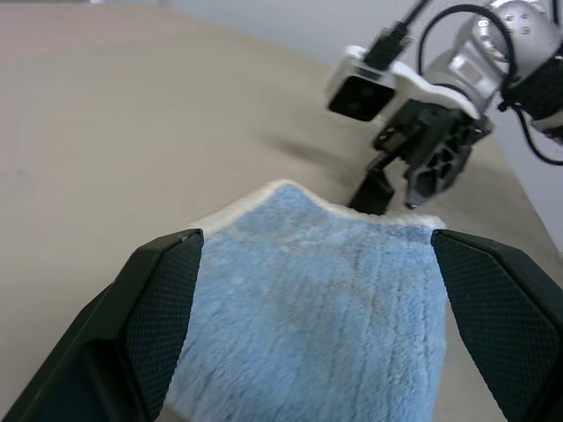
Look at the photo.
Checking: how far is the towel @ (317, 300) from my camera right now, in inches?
6.6 in.

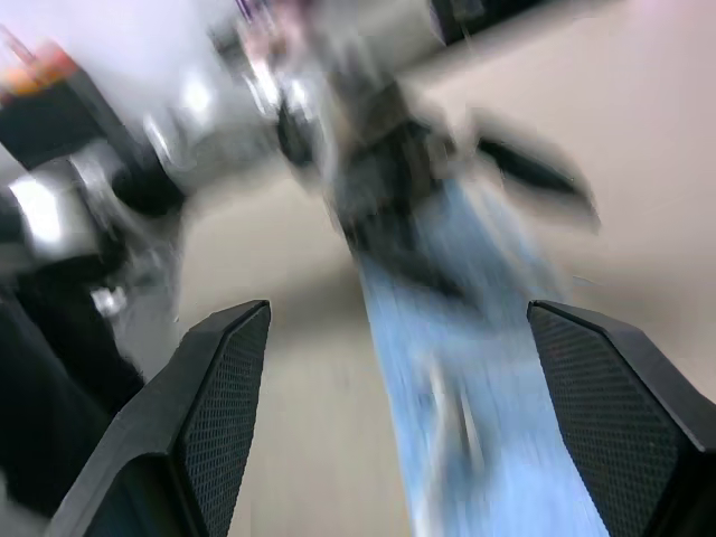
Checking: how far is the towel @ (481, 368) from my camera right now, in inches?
9.0 in.

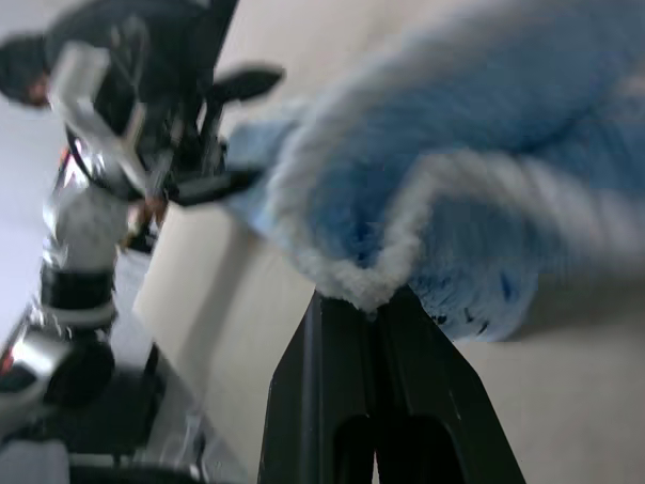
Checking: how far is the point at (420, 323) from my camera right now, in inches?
2.7 in.

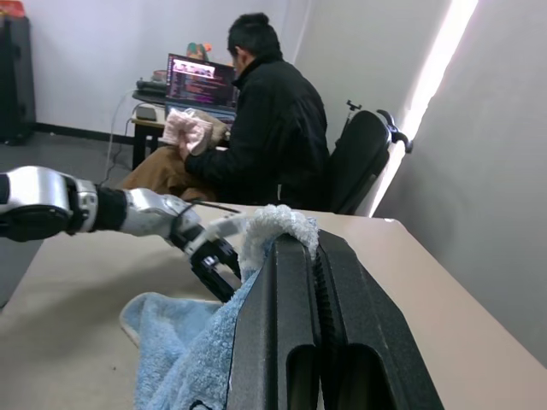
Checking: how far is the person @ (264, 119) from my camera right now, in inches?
38.5 in.

